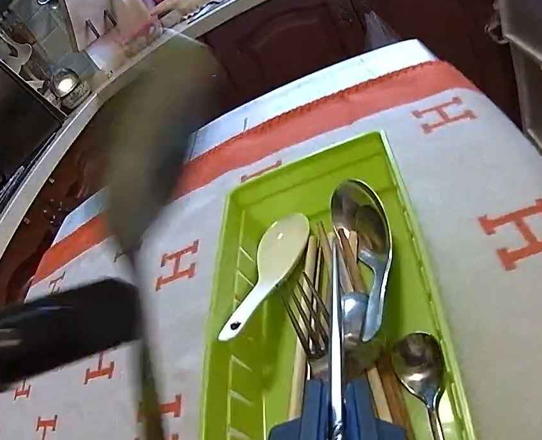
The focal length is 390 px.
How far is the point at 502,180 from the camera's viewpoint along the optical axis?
223mm

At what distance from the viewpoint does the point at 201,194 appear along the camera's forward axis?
16.06 inches

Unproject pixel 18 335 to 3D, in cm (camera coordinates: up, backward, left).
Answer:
(-2.3, -7.5, 6.0)

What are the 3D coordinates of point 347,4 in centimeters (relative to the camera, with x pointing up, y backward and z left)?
(54.5, -85.2, -16.2)

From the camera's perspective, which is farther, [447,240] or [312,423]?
[447,240]

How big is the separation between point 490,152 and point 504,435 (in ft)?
0.64

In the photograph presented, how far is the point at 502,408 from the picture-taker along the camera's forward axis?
5.29 inches

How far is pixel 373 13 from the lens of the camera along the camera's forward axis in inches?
33.65

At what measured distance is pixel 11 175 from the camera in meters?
0.92

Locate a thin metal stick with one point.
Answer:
(336, 296)

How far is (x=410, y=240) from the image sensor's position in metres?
0.23

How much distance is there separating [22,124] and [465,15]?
1224 millimetres

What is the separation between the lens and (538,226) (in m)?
0.19

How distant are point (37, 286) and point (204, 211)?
36.0cm

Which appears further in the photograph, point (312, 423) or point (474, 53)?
point (474, 53)

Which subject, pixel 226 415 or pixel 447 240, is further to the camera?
pixel 447 240

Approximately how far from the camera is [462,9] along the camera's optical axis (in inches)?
32.18

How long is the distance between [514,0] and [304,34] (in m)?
0.52
